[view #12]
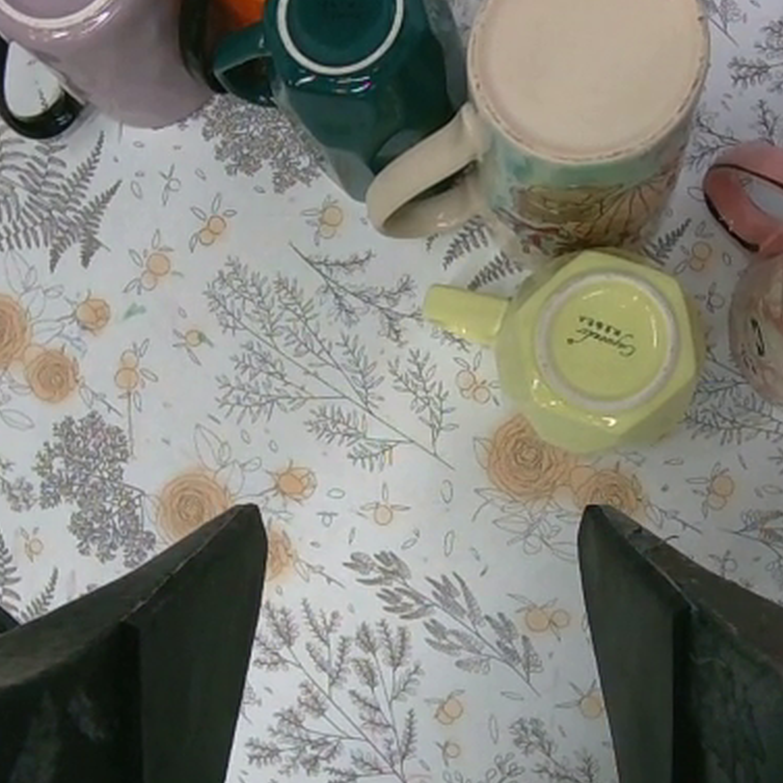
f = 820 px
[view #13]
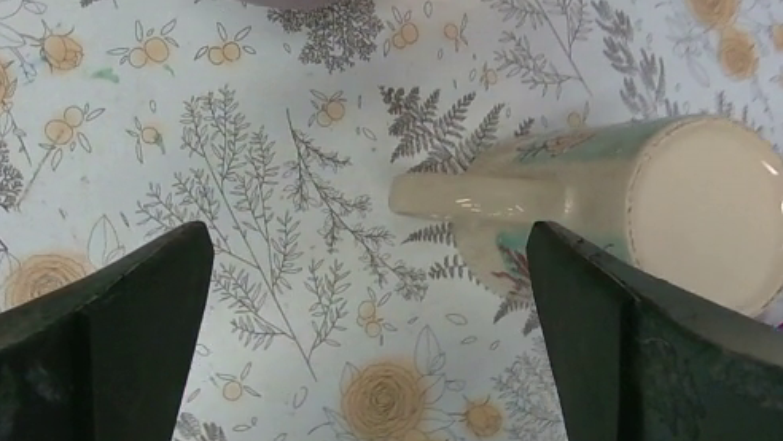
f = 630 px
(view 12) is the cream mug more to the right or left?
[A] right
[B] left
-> [A]
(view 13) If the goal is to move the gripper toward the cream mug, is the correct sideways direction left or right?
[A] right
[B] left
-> [A]
